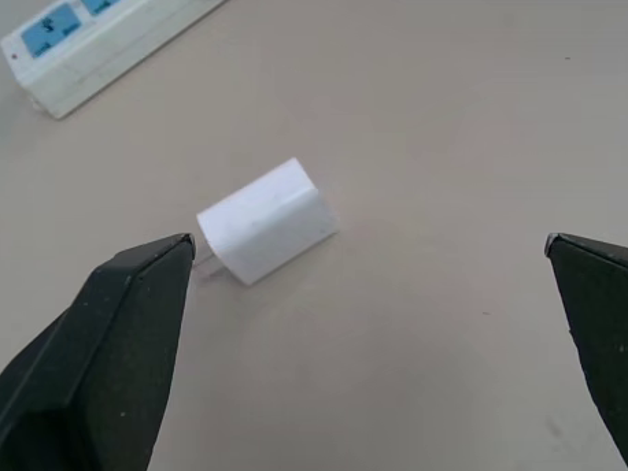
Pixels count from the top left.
Q: Out of pixel (332, 160) and pixel (161, 285), which is closer in?
A: pixel (161, 285)
Q: At what distance from the camera does pixel (37, 381) appear?
A: approximately 2.4 inches
Q: Looking at this photo, what's the depth of pixel (320, 148)?
A: approximately 9.2 inches
Q: From the camera, how far is pixel (185, 285)?
A: approximately 3.9 inches
Q: Distance of pixel (161, 285) relative to pixel (292, 405)?
A: approximately 4.5 inches
Q: How far does pixel (37, 381) sit from pixel (332, 160)?
A: approximately 7.0 inches
